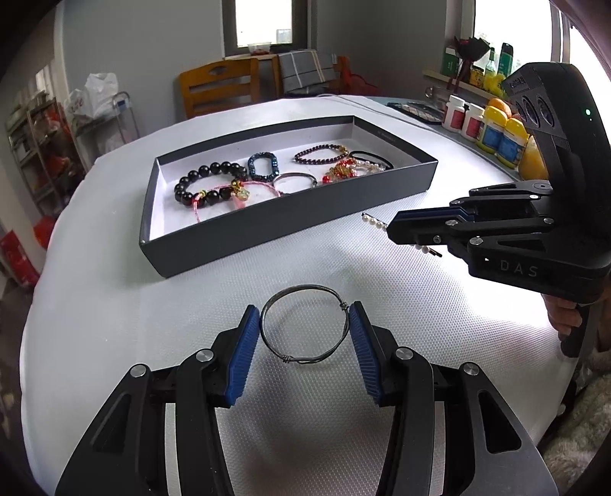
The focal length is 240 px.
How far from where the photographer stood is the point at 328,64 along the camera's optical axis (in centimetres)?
95.2

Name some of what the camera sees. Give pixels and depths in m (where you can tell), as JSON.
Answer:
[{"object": "pearl hair pin", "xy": [372, 220], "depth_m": 0.177}, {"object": "thin silver wire bangle", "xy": [305, 298]}, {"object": "round table", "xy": [420, 305], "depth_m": 0.151}, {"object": "dark grey tray", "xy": [288, 229], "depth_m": 0.193}]

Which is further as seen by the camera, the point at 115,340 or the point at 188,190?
the point at 188,190

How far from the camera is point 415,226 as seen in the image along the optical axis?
0.141m

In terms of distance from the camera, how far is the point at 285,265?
0.176 meters

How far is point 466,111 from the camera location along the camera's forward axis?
1.311 feet

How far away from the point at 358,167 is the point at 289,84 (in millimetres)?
1040

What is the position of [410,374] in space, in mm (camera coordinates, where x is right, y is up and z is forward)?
(34, -39, 63)

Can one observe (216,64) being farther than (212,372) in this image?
Yes

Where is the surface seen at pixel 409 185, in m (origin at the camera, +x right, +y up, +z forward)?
(0.109, 0.070, 0.223)

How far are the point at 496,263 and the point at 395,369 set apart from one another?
0.224 ft

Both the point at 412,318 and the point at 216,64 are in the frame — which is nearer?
the point at 412,318

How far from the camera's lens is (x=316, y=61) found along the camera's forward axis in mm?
931

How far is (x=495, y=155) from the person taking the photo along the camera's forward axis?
381mm

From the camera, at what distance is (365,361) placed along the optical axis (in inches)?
3.29

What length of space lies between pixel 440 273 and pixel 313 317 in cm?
11.0

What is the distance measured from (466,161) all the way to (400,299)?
34.4 centimetres

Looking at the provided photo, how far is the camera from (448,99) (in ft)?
1.973
